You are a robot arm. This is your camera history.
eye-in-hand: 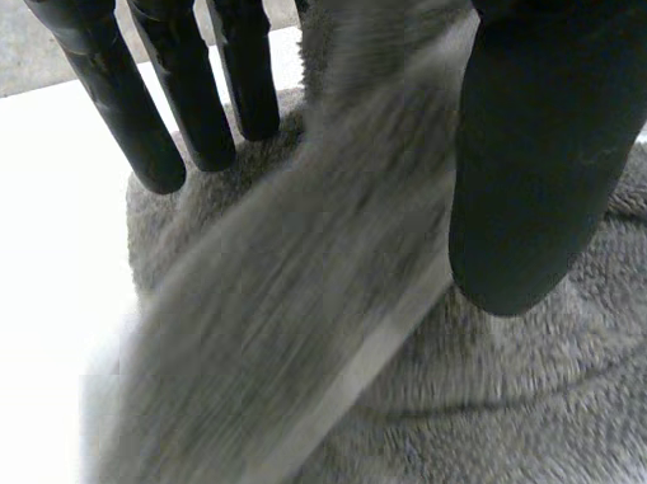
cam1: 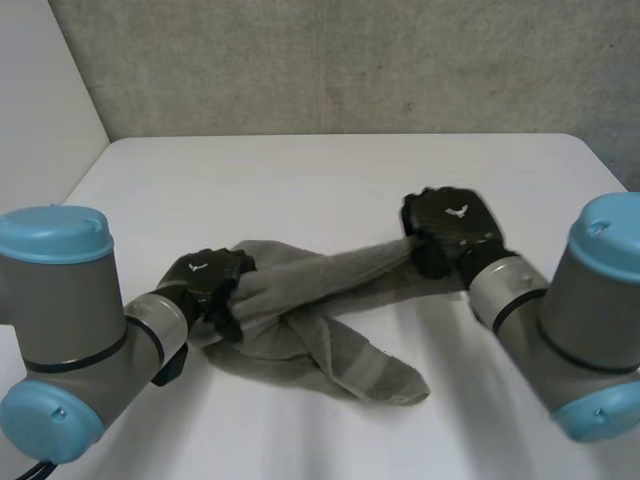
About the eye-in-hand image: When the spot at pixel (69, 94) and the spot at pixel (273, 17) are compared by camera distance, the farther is the spot at pixel (273, 17).
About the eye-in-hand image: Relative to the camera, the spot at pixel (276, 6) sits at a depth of 702 mm.
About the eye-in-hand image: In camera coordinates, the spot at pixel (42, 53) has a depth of 596 mm.
